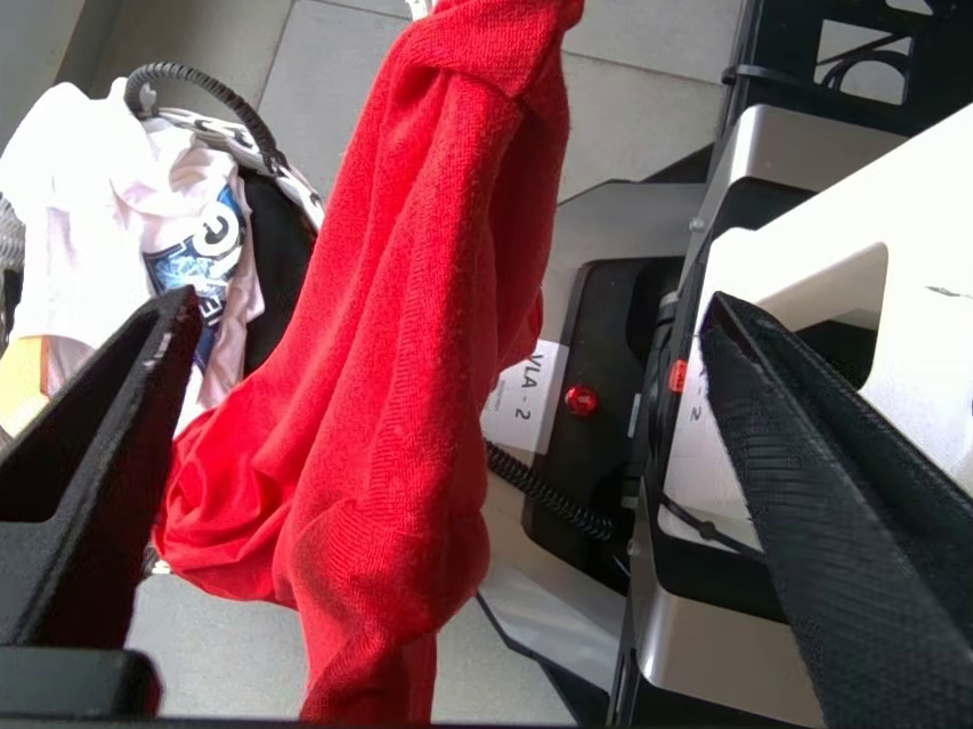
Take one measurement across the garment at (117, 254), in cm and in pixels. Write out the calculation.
True size: about 19.0 cm
Endpoints: (24, 263), (251, 243)
Apparent size = sqrt((251 - 24)^2 + (263 - 243)^2) = 228 px
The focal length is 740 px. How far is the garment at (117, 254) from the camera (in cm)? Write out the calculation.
Distance = focal length * true size / apparent size = 740 * 19.0 / 228 = 61.7 cm
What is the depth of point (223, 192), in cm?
62.6
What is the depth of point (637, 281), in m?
0.693
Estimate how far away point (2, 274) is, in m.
0.672
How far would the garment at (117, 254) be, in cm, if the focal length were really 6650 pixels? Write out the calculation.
Distance = focal length * true size / apparent size = 6650 * 19.0 / 228 = 554.2 cm
